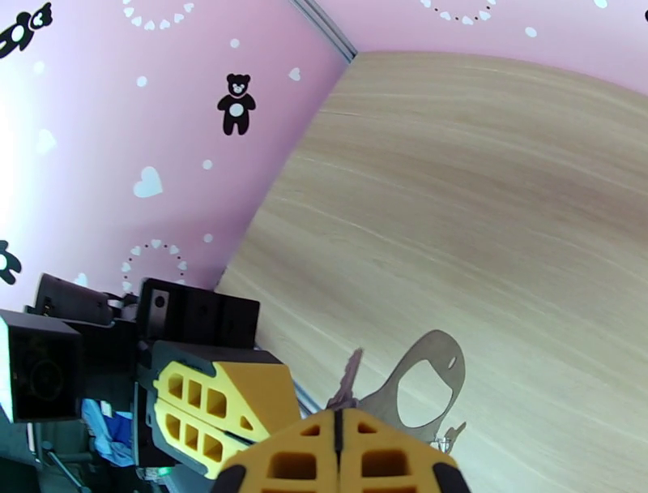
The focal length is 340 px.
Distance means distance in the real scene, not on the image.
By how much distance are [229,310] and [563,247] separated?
401 mm

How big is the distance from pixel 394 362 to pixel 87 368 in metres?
0.40

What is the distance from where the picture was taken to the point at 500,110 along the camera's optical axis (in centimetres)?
48.3

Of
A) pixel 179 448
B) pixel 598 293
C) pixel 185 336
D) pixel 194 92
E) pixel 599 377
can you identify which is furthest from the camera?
pixel 194 92

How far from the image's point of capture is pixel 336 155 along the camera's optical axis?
2.184 feet

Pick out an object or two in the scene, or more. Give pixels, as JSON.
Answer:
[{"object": "thin key", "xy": [350, 378]}, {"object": "keyring", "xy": [433, 345]}]

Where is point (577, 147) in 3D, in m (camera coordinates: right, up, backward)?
(0.355, 0.161, -0.386)

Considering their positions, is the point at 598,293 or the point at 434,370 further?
the point at 434,370

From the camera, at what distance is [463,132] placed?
0.51m

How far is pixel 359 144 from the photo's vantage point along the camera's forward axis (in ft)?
2.10

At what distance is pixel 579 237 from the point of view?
35.6 cm

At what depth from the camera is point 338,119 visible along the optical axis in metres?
0.71

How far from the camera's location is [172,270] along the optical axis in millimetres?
720

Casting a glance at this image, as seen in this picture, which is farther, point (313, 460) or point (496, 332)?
point (496, 332)

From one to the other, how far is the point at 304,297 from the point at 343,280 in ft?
0.26

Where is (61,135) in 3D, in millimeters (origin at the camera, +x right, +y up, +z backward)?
(-531, 233, -447)

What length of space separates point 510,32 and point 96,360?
700 millimetres

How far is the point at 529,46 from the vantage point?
1.463 feet
